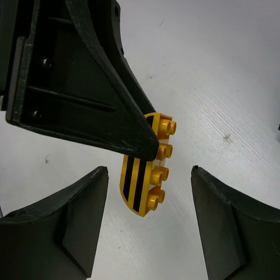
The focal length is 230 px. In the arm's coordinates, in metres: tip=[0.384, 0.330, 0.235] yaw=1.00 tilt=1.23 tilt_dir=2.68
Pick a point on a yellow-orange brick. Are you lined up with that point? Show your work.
Yellow-orange brick: at (142, 190)
Going straight down, the gripper lands at: (148, 171)
Error right in the image ≈ -0.002 m
Error up in the image ≈ -0.013 m
Image right, in the arm's axes = (cos(yaw), sin(yaw)) = (cos(1.00), sin(1.00)) = (0.540, 0.841)
Image up, in the arm's axes = (-sin(yaw), cos(yaw)) = (-0.841, 0.540)
Move = error right × image right + error up × image up = -0.002 × (0.540, 0.841) + (-0.013) × (-0.841, 0.540) = (0.010, -0.009) m
New position = tip + move = (0.384, 0.330) + (0.010, -0.009) = (0.394, 0.321) m
Distance to move = √(0.010² + (-0.009)²) = 0.013 m
Lined up (within 0.02 m)? 0.013 < 0.02, so yes
